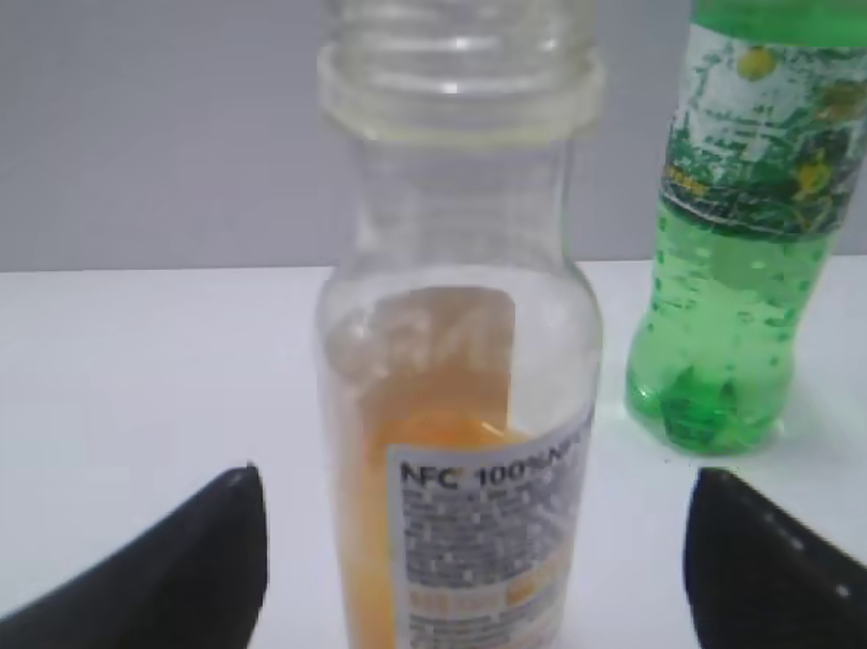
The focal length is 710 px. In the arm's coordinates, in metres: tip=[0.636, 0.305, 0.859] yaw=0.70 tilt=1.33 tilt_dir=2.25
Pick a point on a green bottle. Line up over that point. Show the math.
Green bottle: pixel (785, 79)
Spot straight below the gripper: below the image
Error right in the image ≈ 0.087 m
Error up in the image ≈ 0.130 m
Image right, in the arm's axes = (cos(yaw), sin(yaw)) = (cos(0.70), sin(0.70)) = (0.765, 0.644)
Image up, in the arm's axes = (-sin(yaw), cos(yaw)) = (-0.644, 0.765)
Move = error right * image right + error up * image up = 0.087 * (0.765, 0.644) + 0.130 * (-0.644, 0.765) = (-0.017, 0.155) m
Target = tip + move = (0.636, 0.305) + (-0.017, 0.155) = (0.619, 0.460) m
Length of the move = sqrt((-0.017)^2 + 0.155^2) = 0.156 m
Lined up to begin with (within 0.02 m)? 0.156 >= 0.02, so no
